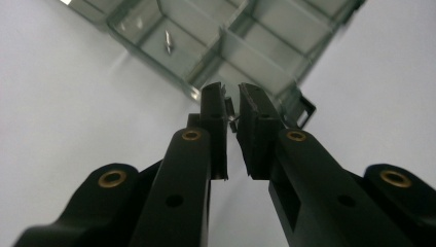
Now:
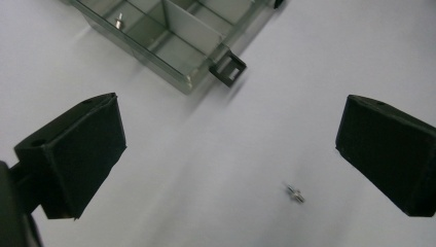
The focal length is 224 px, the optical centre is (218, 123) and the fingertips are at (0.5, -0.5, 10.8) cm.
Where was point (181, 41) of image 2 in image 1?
[231, 67]
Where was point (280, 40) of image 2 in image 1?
[346, 64]
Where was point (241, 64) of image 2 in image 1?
[310, 106]
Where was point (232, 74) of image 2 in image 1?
[301, 119]
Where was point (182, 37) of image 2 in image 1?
[233, 63]
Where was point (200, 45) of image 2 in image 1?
[257, 77]
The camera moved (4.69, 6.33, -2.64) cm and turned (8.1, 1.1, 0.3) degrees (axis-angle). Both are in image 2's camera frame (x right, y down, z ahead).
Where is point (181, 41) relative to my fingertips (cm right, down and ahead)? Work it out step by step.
In image 1: (231, 67)
Lens distortion: small
With the camera's turn undone = (231, 67) rotated by (-8.1, -1.1, -0.3) degrees = (226, 100)
Parallax in y = 100 - 41 = 59 px
Pixels from centre = 100 - 123 = -23 px
Depth = (focal length * move down - pixels from centre * move ahead) / parallax = (224 * 6.33 - (-23) * (-2.64)) / 59 = (1417.92 - 60.72) / 59 = 1357.2 / 59 = 23.0 cm
Right of the camera = (x - centre x) * depth / focal length = (181 - 218) * 23.0 / 224 = -3.8 cm
Down from the camera = (y - centre y) * depth / focal length = (41 - 123) * 23.0 / 224 = -8.4 cm
Offset = (right, down, depth) - fingertips = (-3.8, -8.4, 23.0) - (0.5, -0.5, 10.8) = (-4.3, -7.9, 12.2) cm
Between the fingers? no
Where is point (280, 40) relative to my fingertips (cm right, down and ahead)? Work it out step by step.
In image 1: (346, 64)
Lens distortion: small
With the camera's turn undone = (346, 64) rotated by (-8.1, -1.1, -0.3) degrees = (337, 97)
Parallax in x = 337 - 280 = 57 px
Pixels from centre = 337 - 218 = 119 px
Depth = (focal length * move right - pixels from centre * move ahead) / parallax = (224 * 4.69 - 119 * (-2.64)) / 57 = (1050.56 - (-314.16)) / 57 = 1364.72 / 57 = 23.9 cm
Right of the camera = (x - centre x) * depth / focal length = (280 - 218) * 23.9 / 224 = 6.6 cm
Down from the camera = (y - centre y) * depth / focal length = (40 - 123) * 23.9 / 224 = -8.9 cm
Offset = (right, down, depth) - fingertips = (6.6, -8.9, 23.9) - (0.5, -0.5, 10.8) = (6.1, -8.4, 13.1) cm
Between the fingers? no
